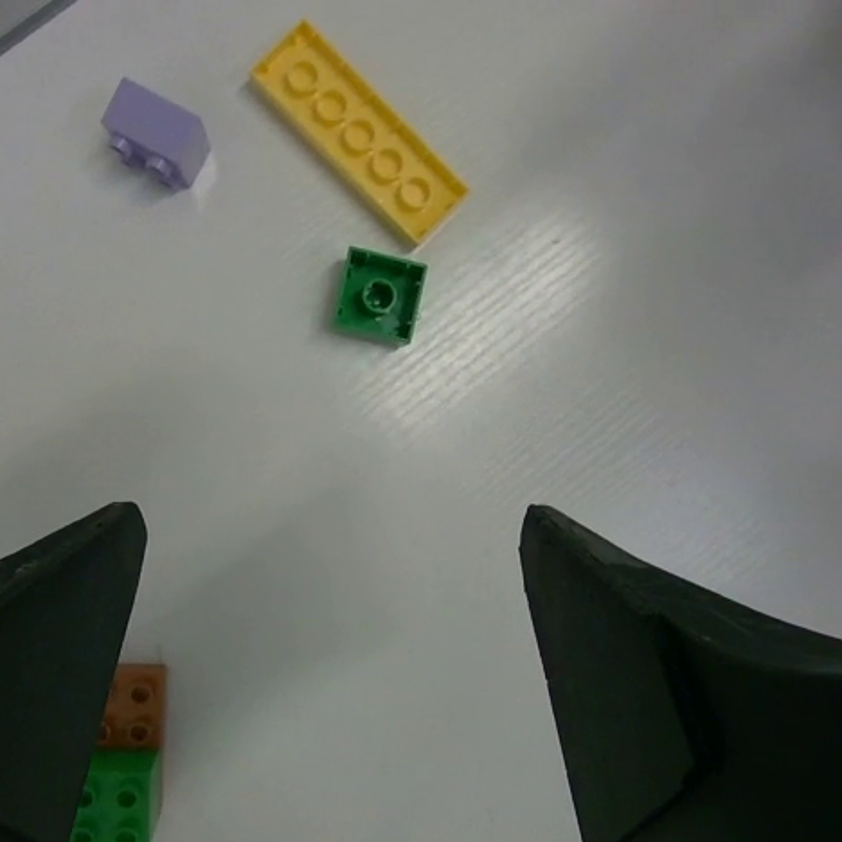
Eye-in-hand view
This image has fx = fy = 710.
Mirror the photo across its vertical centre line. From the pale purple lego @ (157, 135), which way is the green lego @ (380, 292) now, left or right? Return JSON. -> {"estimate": "left"}
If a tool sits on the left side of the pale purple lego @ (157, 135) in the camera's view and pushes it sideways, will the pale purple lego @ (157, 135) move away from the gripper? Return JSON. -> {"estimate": "no"}
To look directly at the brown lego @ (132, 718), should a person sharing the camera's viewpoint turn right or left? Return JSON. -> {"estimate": "left"}
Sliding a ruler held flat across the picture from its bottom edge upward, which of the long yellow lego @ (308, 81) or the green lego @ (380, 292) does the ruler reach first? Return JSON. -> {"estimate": "the green lego"}
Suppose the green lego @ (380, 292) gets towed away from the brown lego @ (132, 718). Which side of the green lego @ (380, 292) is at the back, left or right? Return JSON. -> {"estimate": "left"}
